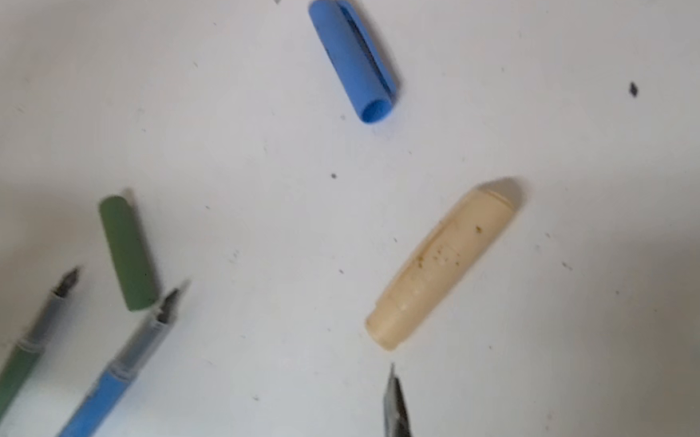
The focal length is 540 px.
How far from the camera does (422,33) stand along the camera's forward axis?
19.9 centimetres

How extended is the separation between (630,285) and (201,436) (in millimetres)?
166

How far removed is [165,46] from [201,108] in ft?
0.169

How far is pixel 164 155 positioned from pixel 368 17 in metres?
0.119

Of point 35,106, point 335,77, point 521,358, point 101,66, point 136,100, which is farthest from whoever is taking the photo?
point 35,106

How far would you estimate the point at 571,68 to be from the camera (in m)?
0.164

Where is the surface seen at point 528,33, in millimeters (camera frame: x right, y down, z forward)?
(61, -58, 175)

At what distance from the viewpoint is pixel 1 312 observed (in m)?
0.317

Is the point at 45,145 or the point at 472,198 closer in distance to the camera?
the point at 472,198

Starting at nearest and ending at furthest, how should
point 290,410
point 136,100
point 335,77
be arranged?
point 290,410 → point 335,77 → point 136,100

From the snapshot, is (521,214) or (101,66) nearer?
(521,214)

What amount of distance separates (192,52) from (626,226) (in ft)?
0.711

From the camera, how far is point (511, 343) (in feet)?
0.511

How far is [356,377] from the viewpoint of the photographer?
0.182 meters

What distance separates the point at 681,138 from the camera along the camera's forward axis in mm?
142

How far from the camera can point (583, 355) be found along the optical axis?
0.144m

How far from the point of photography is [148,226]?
10.33 inches

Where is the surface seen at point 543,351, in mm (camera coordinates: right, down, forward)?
(57, 36, 150)

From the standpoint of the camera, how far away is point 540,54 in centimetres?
17.1

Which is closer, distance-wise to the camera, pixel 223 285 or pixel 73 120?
pixel 223 285

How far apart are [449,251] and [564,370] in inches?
1.79

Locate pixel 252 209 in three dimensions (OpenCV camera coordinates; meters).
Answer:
(-0.039, -0.004, 0.227)

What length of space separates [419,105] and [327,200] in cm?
4.8
